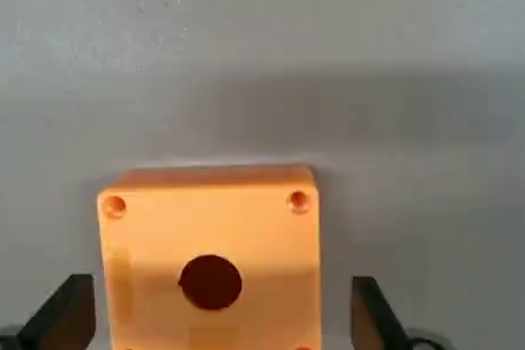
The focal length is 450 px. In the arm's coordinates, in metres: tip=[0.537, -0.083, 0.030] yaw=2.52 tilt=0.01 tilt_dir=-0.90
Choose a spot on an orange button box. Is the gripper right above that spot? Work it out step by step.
Orange button box: at (210, 265)
Going straight down, the gripper lands at: (226, 276)
Error right in the picture ≈ -0.006 m
Error up in the picture ≈ 0.005 m
Picture right, in the arm's axes = (cos(yaw), sin(yaw)) = (cos(2.52), sin(2.52)) = (-0.813, 0.582)
Picture up, in the arm's axes = (-sin(yaw), cos(yaw)) = (-0.582, -0.813)
Move = error right × picture right + error up × picture up = -0.006 × (-0.813, 0.582) + 0.005 × (-0.582, -0.813) = (0.002, -0.008) m
Target = tip + move = (0.537, -0.083) + (0.002, -0.008) = (0.539, -0.091) m
Length of the move = √(0.002² + (-0.008)²) = 0.008 m
Lined up (within 0.02 m)? 0.008 < 0.02, so yes
